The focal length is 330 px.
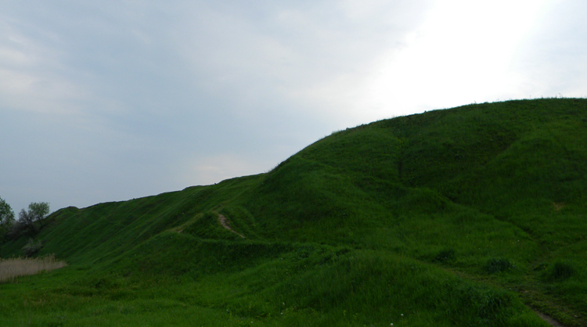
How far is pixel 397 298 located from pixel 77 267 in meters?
27.3

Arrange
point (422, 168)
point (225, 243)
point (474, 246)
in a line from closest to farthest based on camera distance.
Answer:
point (474, 246) < point (225, 243) < point (422, 168)

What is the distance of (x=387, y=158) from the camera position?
26266 millimetres

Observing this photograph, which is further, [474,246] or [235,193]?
[235,193]

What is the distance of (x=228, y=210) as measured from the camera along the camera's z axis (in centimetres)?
2470

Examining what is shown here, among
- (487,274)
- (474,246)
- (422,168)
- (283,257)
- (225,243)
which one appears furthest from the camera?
(422,168)

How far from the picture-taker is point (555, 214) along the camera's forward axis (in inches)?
585

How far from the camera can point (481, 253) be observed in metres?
12.8

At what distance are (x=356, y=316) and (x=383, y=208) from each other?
11789 mm

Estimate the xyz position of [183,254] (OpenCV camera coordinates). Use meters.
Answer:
(-6.58, 5.45, 19.81)

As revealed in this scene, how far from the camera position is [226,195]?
34188mm

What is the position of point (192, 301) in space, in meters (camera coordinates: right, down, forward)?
(-3.84, 5.27, 12.64)

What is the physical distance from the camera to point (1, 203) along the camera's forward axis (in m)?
46.3

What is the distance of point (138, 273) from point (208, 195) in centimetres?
1813

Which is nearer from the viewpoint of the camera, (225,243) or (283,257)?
(283,257)

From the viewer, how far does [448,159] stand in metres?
23.4

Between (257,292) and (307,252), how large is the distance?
3.54m

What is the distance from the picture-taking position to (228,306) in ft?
37.7

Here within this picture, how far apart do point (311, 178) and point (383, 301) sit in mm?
15341

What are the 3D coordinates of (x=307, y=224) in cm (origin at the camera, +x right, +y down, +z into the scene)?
(85, 357, 1948)

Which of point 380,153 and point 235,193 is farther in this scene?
point 235,193

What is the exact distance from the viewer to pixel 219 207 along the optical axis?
2786 cm

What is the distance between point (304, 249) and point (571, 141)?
59.8 feet
